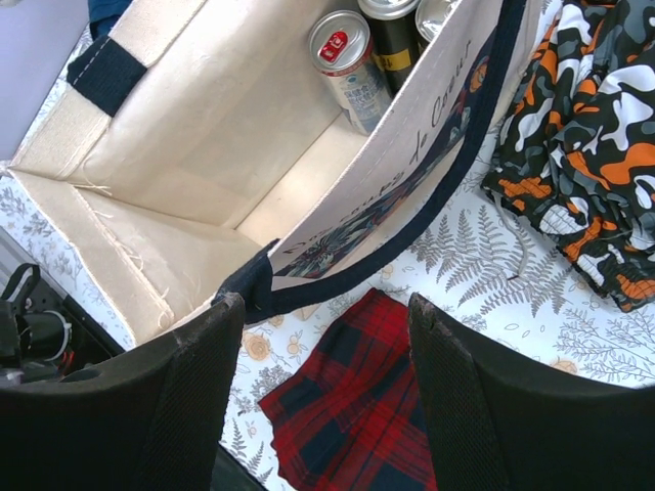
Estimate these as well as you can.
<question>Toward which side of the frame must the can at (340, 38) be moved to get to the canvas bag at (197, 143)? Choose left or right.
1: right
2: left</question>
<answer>2</answer>
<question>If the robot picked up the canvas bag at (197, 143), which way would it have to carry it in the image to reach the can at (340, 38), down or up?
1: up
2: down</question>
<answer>1</answer>
